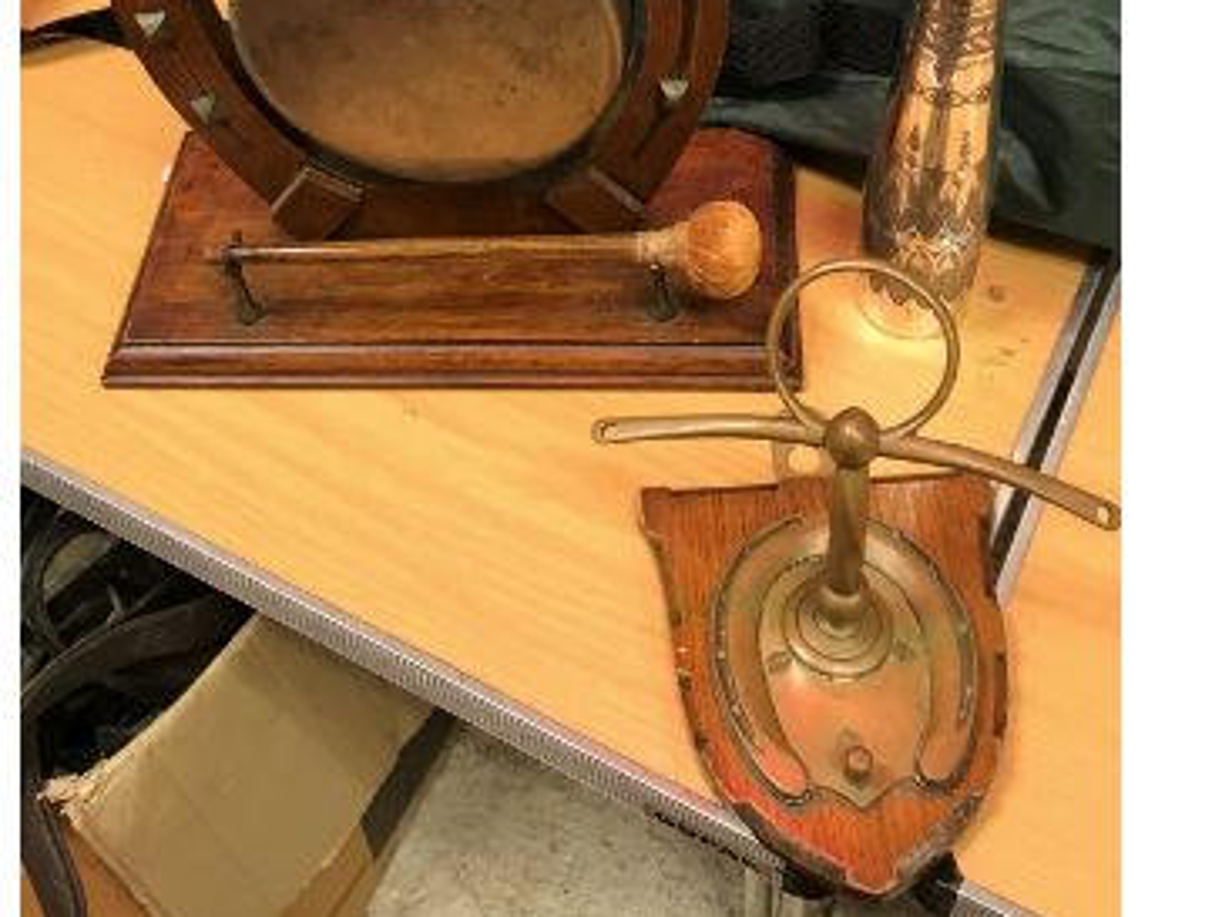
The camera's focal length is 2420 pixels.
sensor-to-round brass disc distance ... 1084 millimeters
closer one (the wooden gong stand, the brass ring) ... the brass ring
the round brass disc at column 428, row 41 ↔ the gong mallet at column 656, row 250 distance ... 145 millimeters
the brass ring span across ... 76 millimeters
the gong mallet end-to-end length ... 251 millimeters
